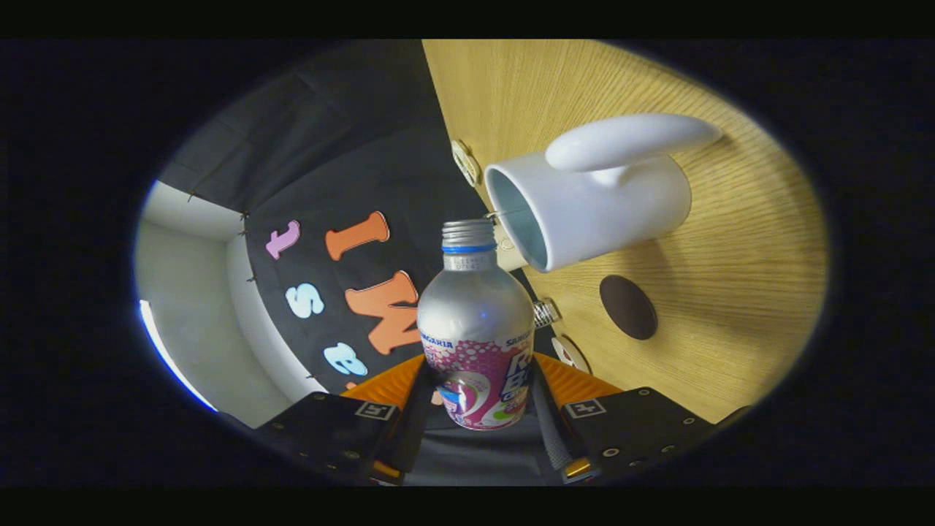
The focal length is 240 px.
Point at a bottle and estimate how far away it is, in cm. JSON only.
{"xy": [475, 322], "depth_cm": 10.0}
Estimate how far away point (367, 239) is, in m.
0.73
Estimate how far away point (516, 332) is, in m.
0.11
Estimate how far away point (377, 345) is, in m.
0.81
